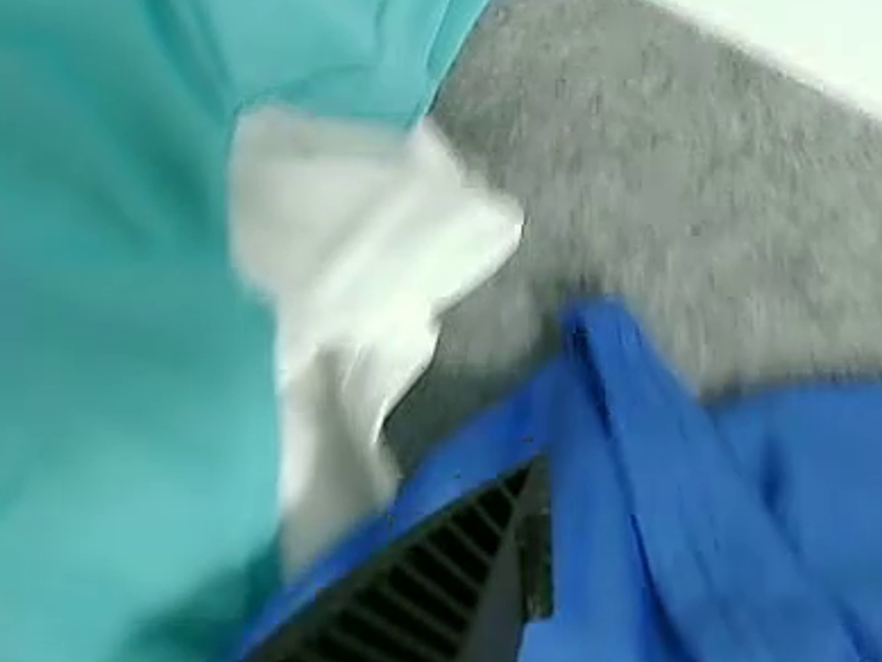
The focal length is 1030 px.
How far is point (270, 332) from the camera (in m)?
0.214
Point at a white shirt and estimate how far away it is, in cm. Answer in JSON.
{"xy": [354, 286], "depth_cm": 22.4}
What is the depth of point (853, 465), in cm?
24.7
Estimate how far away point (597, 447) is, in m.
0.228
